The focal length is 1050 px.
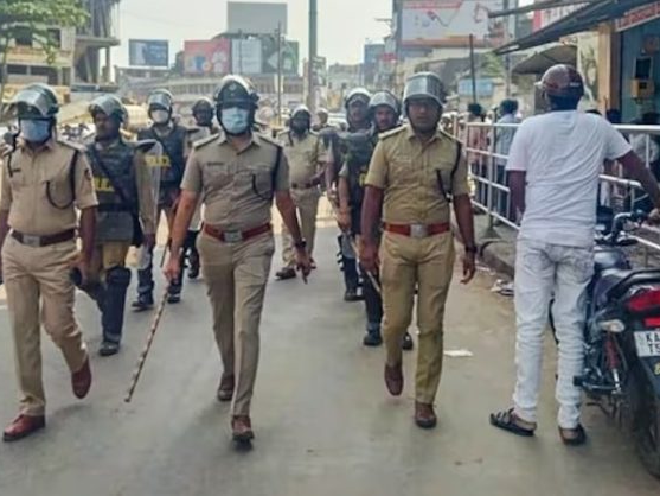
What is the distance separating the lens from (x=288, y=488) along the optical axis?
14.6ft

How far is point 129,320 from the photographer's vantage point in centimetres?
814

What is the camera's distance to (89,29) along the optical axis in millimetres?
71540

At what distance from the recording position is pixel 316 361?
267 inches

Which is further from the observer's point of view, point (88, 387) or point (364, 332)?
point (364, 332)

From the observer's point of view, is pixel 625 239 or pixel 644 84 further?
pixel 644 84

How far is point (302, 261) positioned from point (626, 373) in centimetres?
175

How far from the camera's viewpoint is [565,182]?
4908 mm

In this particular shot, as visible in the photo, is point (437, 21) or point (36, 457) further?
point (437, 21)

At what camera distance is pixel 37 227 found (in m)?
5.25

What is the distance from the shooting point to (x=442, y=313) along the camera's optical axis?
540 centimetres

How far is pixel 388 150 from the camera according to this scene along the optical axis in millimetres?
5400

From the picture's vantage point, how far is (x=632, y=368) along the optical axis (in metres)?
4.80

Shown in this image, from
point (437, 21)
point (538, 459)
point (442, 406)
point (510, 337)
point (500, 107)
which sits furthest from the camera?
point (437, 21)

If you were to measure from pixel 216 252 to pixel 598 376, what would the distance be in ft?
6.43

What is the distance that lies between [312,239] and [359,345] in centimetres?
317

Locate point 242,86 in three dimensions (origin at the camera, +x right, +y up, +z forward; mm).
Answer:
(-444, 818, 5291)

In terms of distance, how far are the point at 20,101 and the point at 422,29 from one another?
168ft

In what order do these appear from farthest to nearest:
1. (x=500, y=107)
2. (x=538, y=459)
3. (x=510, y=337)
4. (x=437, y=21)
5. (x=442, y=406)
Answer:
(x=437, y=21)
(x=500, y=107)
(x=510, y=337)
(x=442, y=406)
(x=538, y=459)

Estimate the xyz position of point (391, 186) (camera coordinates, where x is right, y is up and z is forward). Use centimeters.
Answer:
(32, 32, 544)

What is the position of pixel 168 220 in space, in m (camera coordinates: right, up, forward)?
(-1.38, 0.24, 8.94)

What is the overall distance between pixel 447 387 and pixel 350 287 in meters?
3.01

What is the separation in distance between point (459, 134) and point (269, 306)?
7294mm
